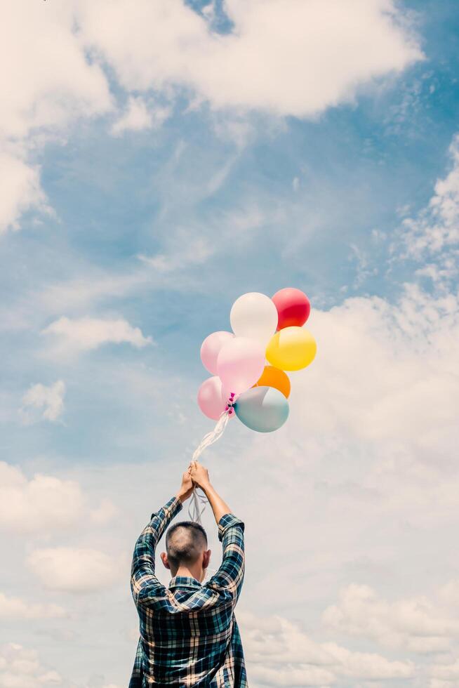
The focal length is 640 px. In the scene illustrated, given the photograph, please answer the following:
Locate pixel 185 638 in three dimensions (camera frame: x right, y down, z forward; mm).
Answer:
(-233, 1567, 3391)

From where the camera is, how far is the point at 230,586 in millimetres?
3494

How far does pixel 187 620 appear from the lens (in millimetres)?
3389

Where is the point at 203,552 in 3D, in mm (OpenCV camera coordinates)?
(-153, 1207, 3693)

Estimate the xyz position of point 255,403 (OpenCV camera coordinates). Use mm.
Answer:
(249, 577, 6199)

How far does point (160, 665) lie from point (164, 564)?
0.56m

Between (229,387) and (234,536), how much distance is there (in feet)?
8.78

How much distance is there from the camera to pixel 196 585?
354 centimetres

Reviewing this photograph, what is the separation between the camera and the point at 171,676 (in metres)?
3.34

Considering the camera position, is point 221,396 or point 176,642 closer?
point 176,642

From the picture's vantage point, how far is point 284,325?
7.29m

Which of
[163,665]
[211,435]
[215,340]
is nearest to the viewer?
[163,665]

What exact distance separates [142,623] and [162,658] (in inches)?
8.4

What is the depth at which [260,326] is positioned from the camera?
22.2 ft

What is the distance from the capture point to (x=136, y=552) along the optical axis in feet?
12.4

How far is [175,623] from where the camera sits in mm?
3400

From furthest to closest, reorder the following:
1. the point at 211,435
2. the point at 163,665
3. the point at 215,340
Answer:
the point at 215,340, the point at 211,435, the point at 163,665

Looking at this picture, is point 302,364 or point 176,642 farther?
point 302,364

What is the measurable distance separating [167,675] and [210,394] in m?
3.53

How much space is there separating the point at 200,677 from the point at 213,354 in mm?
3915

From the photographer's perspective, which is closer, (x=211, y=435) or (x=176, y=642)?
(x=176, y=642)

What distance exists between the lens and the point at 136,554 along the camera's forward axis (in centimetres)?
377

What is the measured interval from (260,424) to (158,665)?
3.08 meters
